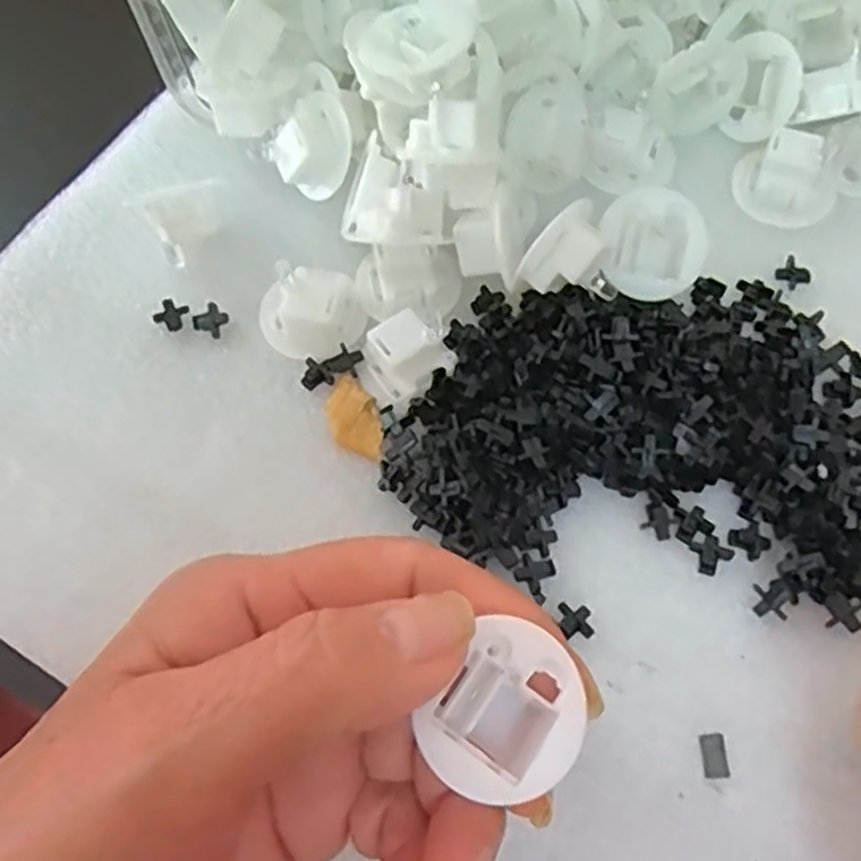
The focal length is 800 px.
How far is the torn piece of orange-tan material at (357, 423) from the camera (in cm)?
23.2
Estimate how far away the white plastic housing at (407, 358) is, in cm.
23.2
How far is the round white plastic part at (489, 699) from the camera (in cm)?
15.0
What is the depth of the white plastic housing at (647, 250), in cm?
24.1
